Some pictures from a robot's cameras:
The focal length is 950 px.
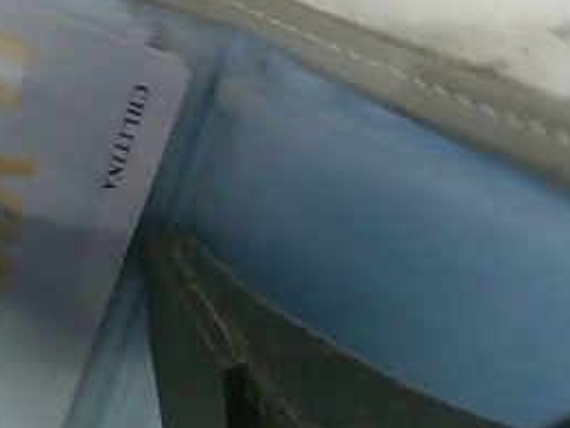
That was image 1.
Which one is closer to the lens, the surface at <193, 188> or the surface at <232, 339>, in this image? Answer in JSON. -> {"value": "surface at <232, 339>"}
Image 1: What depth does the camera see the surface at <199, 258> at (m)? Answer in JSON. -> {"value_m": 0.125}
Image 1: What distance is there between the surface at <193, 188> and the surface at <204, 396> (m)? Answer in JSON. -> {"value_m": 0.054}
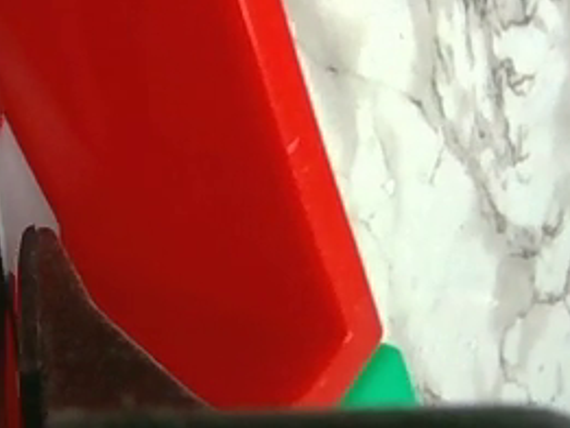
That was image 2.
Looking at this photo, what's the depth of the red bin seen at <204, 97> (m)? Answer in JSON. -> {"value_m": 0.147}
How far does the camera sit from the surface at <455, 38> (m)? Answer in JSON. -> {"value_m": 0.349}
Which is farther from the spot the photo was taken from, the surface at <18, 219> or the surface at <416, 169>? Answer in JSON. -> {"value": "surface at <416, 169>"}
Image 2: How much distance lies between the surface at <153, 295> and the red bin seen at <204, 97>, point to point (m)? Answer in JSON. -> {"value_m": 0.054}
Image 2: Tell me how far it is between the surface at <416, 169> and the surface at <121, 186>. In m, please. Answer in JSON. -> {"value_m": 0.184}
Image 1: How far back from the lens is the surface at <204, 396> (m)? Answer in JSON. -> {"value_m": 0.097}
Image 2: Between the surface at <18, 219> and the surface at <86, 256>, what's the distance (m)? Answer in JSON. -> {"value_m": 0.016}
